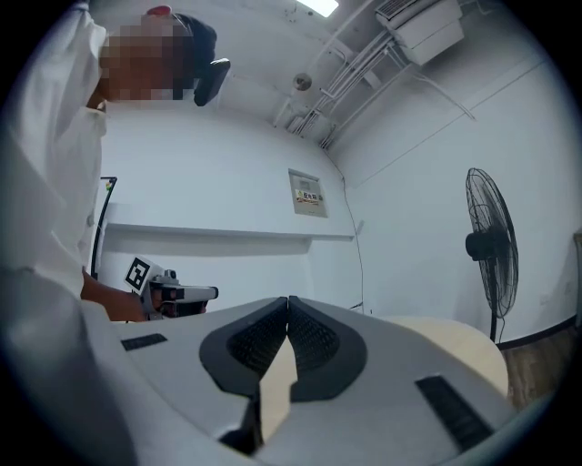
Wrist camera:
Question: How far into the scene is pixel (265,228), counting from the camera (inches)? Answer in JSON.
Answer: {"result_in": 41.7}

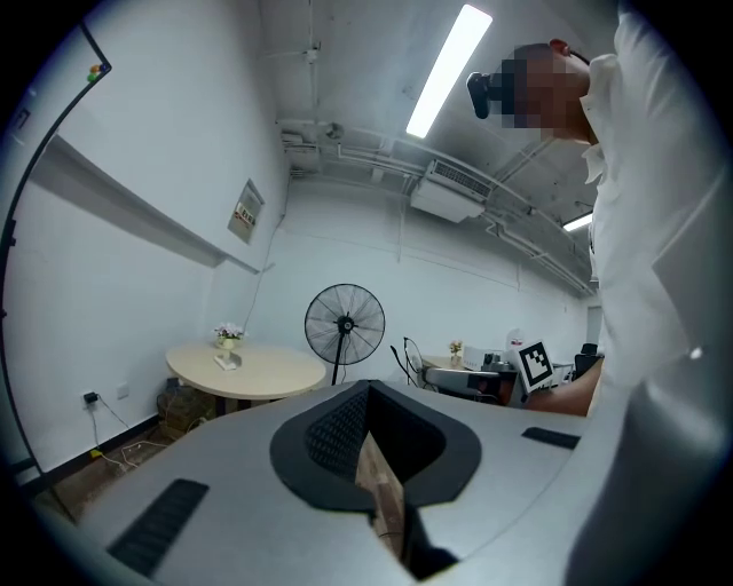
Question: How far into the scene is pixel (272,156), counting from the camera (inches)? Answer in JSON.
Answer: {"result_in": 60.5}

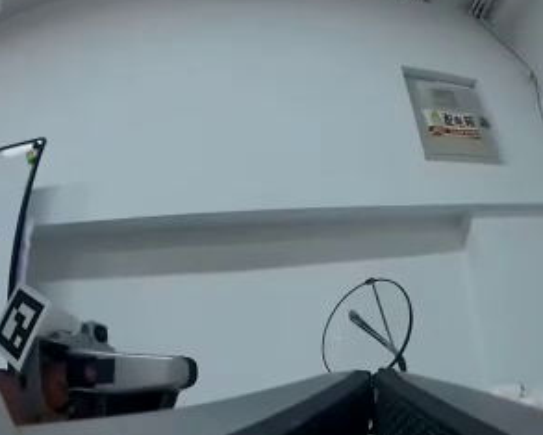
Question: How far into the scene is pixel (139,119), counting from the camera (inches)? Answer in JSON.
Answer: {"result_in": 44.0}

